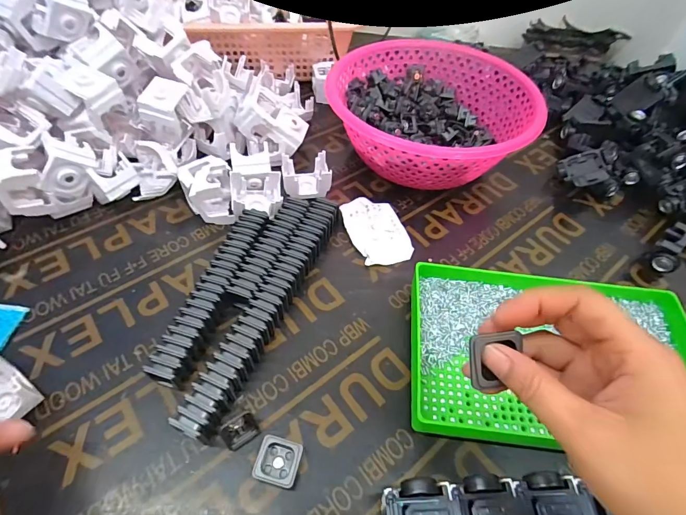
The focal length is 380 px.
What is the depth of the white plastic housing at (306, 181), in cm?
46.2
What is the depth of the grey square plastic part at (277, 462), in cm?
28.1
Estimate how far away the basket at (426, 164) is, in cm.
49.5
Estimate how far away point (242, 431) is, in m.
0.28
